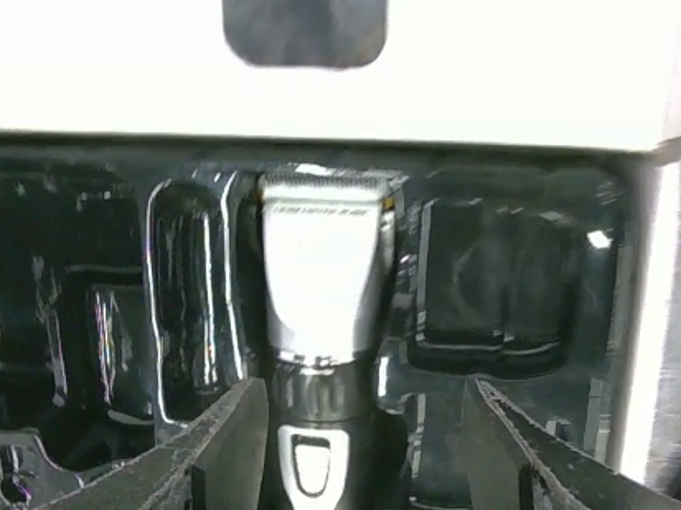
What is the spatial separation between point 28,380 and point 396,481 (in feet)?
0.466

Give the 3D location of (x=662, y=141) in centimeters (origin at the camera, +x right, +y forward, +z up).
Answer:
(8.3, 16.4, 2.9)

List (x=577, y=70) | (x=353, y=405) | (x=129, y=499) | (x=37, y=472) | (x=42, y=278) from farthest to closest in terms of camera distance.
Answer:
(x=42, y=278) > (x=37, y=472) > (x=353, y=405) > (x=577, y=70) > (x=129, y=499)

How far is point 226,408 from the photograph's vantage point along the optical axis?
12.3cm

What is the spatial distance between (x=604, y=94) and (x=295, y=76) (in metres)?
0.079

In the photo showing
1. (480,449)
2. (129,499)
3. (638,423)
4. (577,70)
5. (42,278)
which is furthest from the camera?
(42,278)

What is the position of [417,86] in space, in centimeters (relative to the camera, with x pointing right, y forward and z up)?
(2.0, 17.0, 4.3)

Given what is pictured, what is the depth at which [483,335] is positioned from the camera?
0.193 m

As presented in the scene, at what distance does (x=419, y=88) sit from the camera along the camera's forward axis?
0.170m

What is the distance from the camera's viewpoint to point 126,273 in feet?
0.823

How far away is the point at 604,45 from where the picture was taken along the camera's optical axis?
0.159 m

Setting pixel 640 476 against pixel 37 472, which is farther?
pixel 37 472

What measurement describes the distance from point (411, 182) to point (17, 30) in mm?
117

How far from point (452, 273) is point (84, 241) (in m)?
0.145

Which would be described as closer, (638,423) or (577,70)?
(577,70)

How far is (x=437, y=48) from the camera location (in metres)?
0.167

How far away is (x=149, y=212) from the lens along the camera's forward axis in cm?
20.3

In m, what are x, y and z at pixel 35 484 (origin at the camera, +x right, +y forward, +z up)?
(-0.109, 0.229, -0.082)

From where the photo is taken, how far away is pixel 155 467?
0.093 meters

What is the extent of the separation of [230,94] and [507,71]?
0.073 metres

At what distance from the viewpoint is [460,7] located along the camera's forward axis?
0.163m

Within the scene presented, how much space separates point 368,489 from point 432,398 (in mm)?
41
